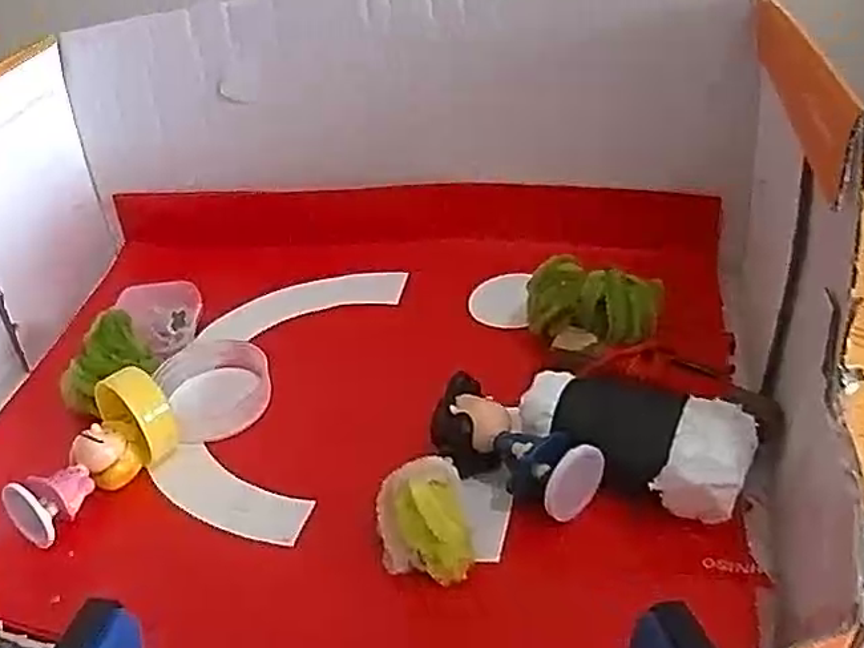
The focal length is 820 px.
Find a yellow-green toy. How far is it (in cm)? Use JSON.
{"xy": [428, 519], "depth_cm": 20.1}
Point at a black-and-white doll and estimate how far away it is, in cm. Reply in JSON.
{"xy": [601, 435], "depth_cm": 21.1}
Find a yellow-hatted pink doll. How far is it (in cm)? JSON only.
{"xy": [100, 453], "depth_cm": 23.6}
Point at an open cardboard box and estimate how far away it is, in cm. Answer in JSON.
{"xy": [411, 68], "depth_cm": 28.7}
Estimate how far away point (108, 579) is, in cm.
21.5
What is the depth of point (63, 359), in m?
0.307
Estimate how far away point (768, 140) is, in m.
0.235
